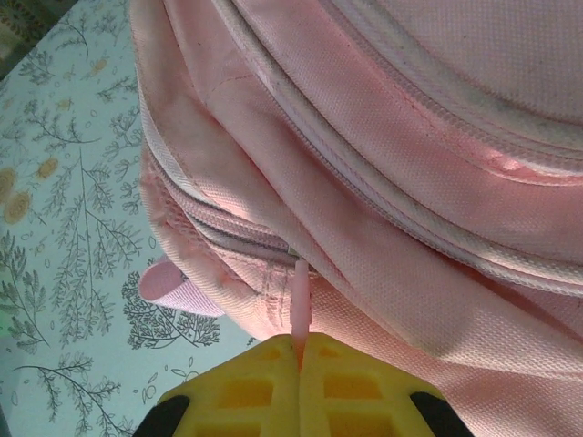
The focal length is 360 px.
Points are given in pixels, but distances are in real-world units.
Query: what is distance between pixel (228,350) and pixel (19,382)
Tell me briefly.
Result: distance from pixel (228,350) to pixel (19,382) is roughly 14 centimeters
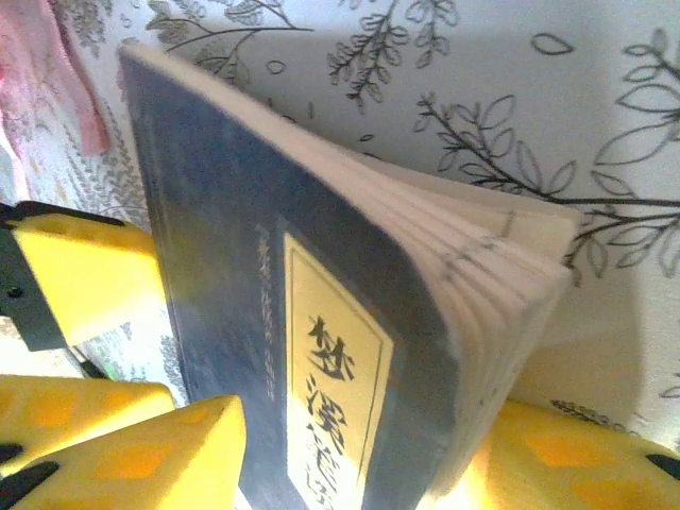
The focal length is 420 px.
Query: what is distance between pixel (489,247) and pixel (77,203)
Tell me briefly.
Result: distance from pixel (489,247) to pixel (77,203) is roughly 28 centimeters
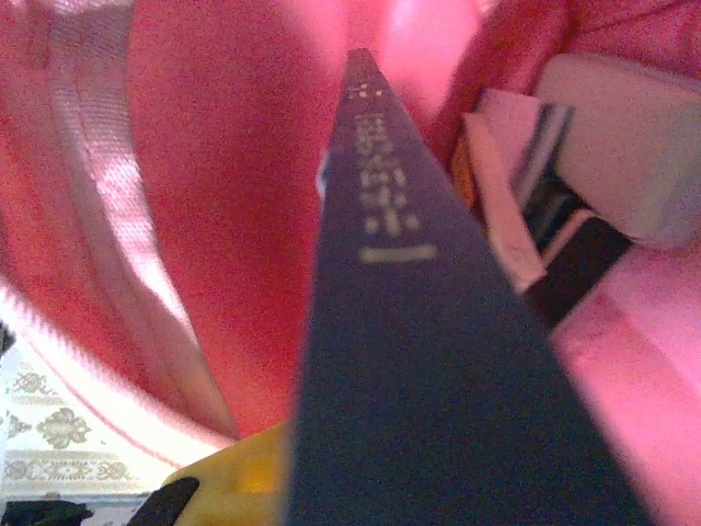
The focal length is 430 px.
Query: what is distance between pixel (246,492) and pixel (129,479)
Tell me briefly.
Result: distance from pixel (246,492) to pixel (129,479) is roughly 69 centimeters
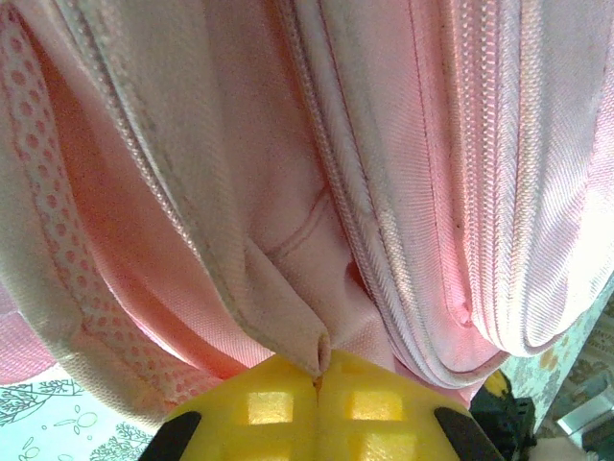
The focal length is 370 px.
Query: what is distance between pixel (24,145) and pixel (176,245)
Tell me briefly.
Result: distance from pixel (24,145) to pixel (176,245) is roughly 4 centimeters
